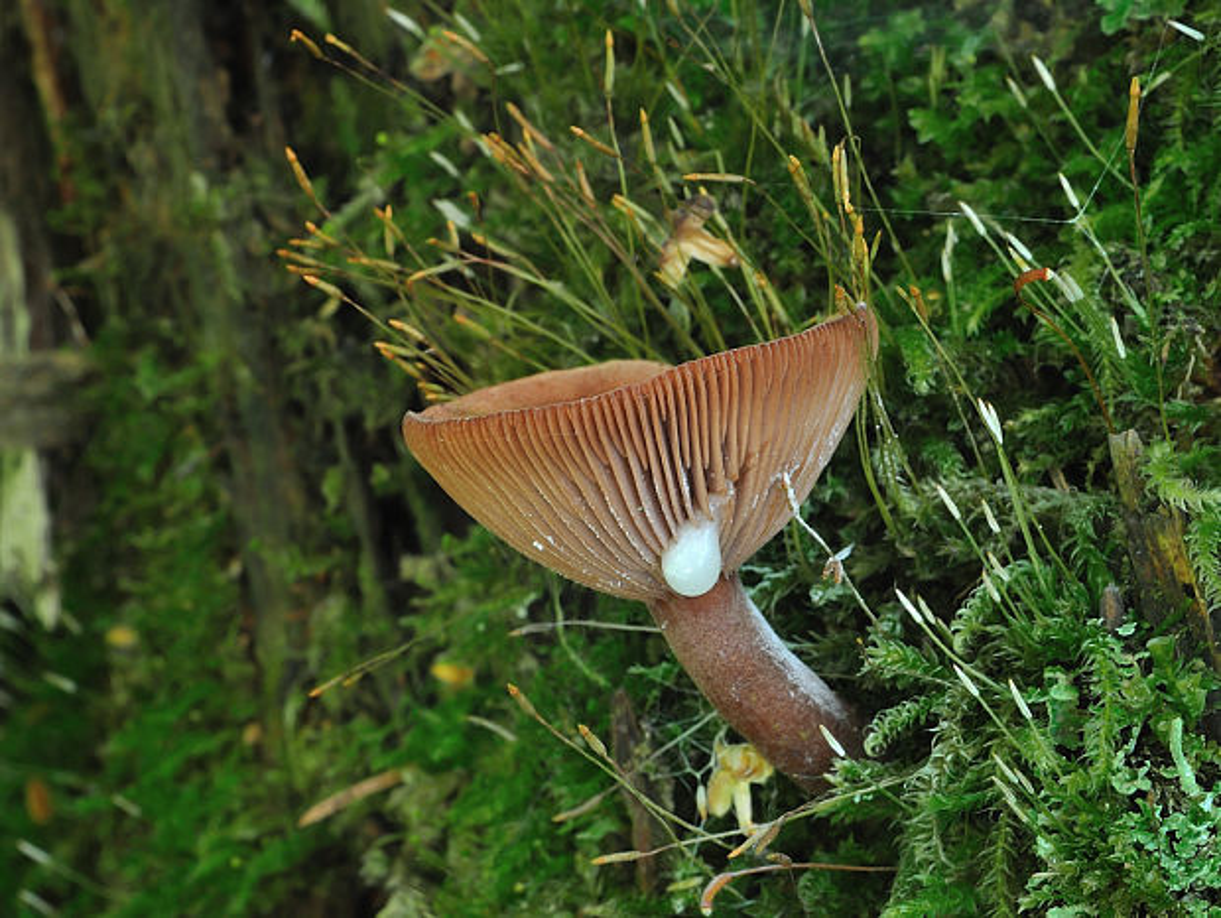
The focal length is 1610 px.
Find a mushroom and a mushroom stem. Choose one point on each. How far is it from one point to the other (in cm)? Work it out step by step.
Mushroom: at (674, 503), depth ≈ 11.7 cm
Mushroom stem: at (757, 680), depth ≈ 12.7 cm
Gap across the image ≈ 1.6 cm
Depth gap = 12.7 − 11.7 = 1.0 cm
Distance = √(gap across the image² + depth gap²) = √(1.6² + 1.0²) = 1.9 cm
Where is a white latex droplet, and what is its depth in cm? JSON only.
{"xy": [694, 558], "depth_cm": 11.8}
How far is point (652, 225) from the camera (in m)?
0.151
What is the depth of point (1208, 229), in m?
0.134
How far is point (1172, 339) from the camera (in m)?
0.132
